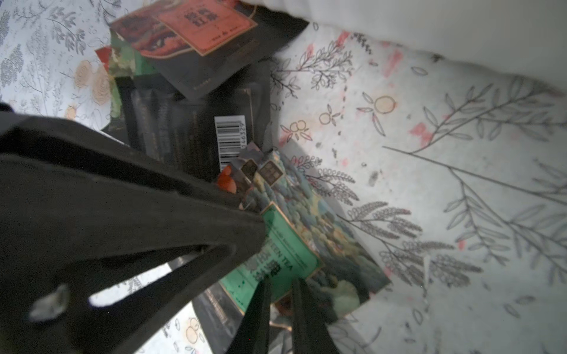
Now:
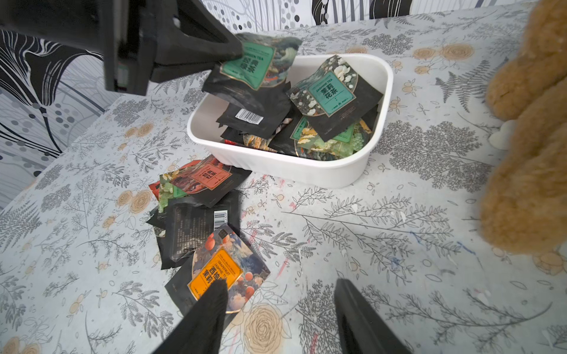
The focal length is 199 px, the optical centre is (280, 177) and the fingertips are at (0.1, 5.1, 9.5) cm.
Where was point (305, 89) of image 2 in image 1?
out of view
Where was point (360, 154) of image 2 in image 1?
out of view
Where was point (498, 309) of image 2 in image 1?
out of view
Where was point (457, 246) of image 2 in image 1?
out of view
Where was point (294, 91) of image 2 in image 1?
out of view
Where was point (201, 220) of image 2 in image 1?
[189, 136]
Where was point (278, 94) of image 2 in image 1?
out of view
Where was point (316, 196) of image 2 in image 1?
[513, 115]
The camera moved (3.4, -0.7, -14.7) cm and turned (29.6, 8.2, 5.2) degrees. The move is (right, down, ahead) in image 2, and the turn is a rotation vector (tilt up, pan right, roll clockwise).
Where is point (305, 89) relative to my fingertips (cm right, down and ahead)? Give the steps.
Same point in image 1: out of view, so can't triangulate
Depth ≈ 25.2 cm
Right of the camera ≈ 3.1 cm
Down from the camera ≈ -10.3 cm
From the fingertips = (right, down, depth) - fingertips = (3.1, -10.3, 25.2) - (0.1, 5.1, 9.5) = (3.0, -15.4, 15.7) cm
Between the fingers? no
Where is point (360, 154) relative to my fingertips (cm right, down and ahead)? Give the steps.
Same point in image 1: out of view, so can't triangulate
Depth ≈ 17.4 cm
Right of the camera = (x - centre x) × depth / focal length = (360 - 280) × 17.4 / 199 = 7.0 cm
Down from the camera = (y - centre y) × depth / focal length = (154 - 177) × 17.4 / 199 = -2.0 cm
From the fingertips = (right, down, depth) - fingertips = (7.0, -2.0, 17.4) - (0.1, 5.1, 9.5) = (6.9, -7.1, 7.9) cm
Between the fingers? no
